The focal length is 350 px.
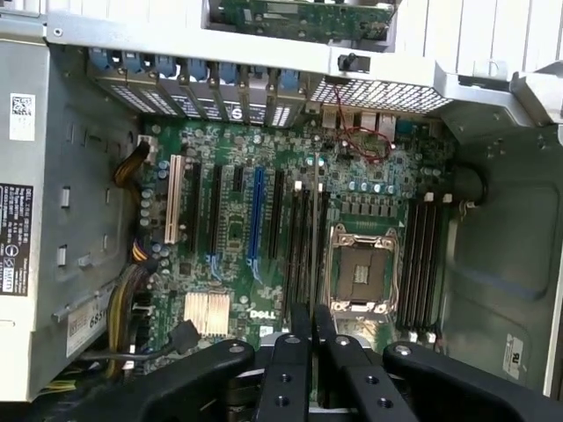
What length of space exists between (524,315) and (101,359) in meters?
0.336

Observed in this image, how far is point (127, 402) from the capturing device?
0.075 meters

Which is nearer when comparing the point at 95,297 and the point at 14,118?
the point at 14,118

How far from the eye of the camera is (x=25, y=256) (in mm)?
199

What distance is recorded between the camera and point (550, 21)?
39.3cm

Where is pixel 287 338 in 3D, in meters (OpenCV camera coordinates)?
(0.002, 0.040, 0.111)

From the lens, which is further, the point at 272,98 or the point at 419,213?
the point at 419,213

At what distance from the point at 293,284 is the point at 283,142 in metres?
0.146

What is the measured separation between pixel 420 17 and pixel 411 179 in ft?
0.603

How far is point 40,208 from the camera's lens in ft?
0.653

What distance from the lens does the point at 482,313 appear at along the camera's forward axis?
0.315m

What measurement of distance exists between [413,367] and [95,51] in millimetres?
237

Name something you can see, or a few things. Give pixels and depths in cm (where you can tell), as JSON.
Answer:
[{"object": "CPU socket", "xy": [361, 273], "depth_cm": 36.6}, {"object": "ram", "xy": [314, 255]}]

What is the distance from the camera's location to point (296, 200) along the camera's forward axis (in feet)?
1.164

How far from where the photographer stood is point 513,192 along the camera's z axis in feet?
0.937

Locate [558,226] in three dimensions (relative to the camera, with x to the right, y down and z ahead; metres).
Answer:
(0.194, 0.008, 0.240)

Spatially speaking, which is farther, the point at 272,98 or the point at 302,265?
the point at 302,265

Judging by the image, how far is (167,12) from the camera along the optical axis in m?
0.353
